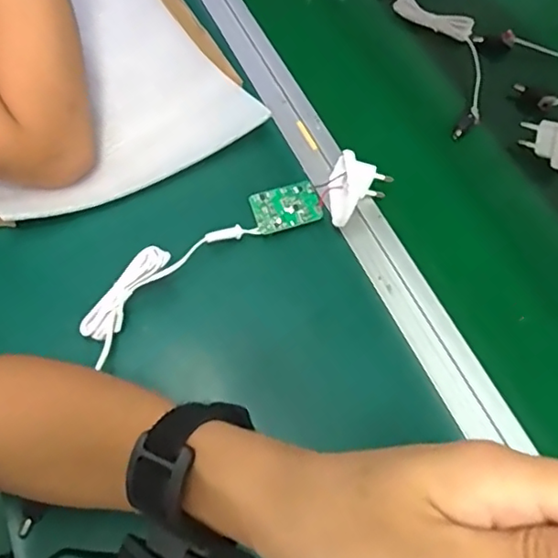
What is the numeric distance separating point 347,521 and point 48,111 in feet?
1.17

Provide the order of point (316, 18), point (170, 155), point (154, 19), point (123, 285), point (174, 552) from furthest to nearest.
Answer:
point (316, 18) → point (154, 19) → point (170, 155) → point (123, 285) → point (174, 552)

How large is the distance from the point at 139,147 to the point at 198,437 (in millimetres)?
329

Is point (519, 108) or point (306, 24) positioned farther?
point (306, 24)

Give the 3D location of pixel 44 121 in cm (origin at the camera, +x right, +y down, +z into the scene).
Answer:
(-17.4, -11.7, 41.7)

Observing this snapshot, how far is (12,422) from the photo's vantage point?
1.011ft

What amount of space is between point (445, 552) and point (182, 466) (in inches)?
4.03

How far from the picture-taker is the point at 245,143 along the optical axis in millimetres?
487

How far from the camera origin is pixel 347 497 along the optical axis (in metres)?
0.19

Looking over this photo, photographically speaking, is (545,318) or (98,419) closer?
(98,419)

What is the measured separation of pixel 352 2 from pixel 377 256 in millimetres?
344

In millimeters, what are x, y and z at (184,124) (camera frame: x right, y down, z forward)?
(-86, -141, 514)

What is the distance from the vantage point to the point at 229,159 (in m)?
0.49

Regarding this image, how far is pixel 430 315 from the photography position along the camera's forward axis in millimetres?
472

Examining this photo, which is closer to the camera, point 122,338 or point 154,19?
point 122,338

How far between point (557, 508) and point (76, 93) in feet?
1.32

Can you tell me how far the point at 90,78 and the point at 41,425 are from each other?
35.7cm

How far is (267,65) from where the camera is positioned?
0.57 metres

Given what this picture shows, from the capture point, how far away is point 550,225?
50.6cm

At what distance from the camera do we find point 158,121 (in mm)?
516

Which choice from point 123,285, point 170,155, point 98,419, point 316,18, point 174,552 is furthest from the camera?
point 316,18

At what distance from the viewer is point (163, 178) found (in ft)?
1.56

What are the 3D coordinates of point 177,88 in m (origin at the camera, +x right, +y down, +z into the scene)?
(-0.095, -0.180, 0.528)
